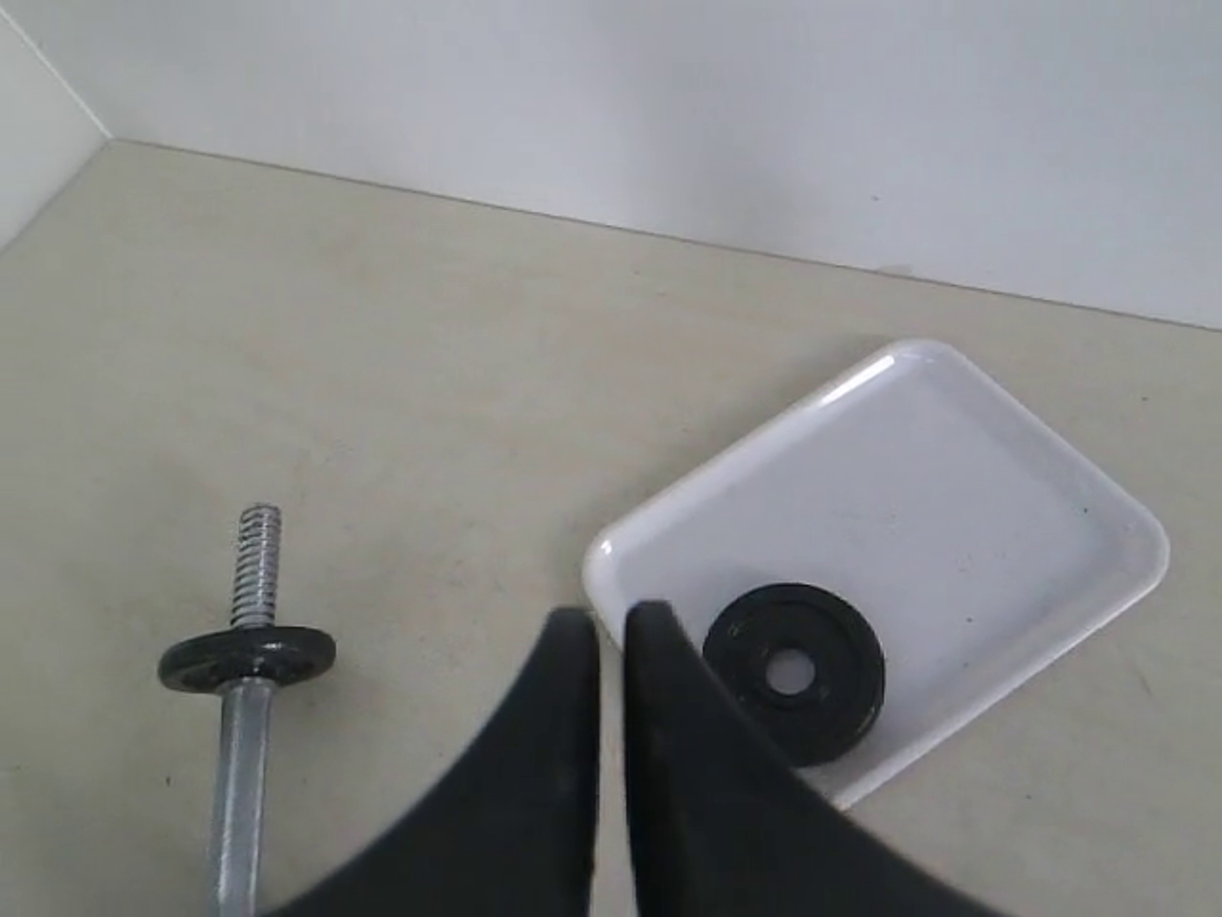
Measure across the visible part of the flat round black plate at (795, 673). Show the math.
True size ≈ 9.3 cm
Edge pixels: (745, 597), (865, 733)
Apparent size = sqrt((865 - 745)^2 + (733 - 597)^2) = 181 px
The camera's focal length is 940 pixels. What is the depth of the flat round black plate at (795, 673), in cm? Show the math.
Distance from the camera = focal length * true size / apparent size = 940 * 9.3 / 181 = 48.3 cm
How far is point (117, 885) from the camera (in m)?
0.53
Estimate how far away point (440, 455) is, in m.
0.65
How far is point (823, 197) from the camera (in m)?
0.61
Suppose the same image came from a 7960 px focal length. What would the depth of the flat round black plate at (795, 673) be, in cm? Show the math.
Distance from the camera = focal length * true size / apparent size = 7960 * 9.3 / 181 = 409.0 cm
